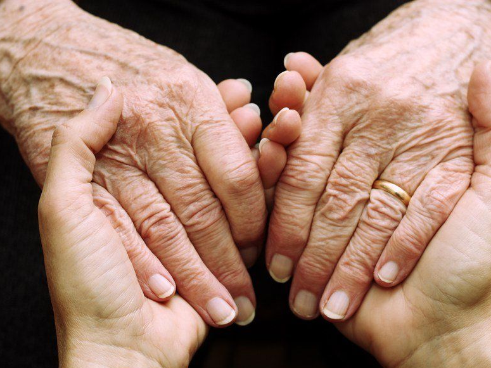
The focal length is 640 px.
Operator: How far off is the gold wedding ring @ (392, 190) from whoever took this picture (millimetres)?
Robot: 318
Operator: Which one is closer up, the surface at (110, 7) or the surface at (475, 270)?
Robot: surface at (475, 270)
Operator: Tell me how far into the scene the surface at (172, 276) sits, measured from the camera. I need it in millimetres.
Robot: 320
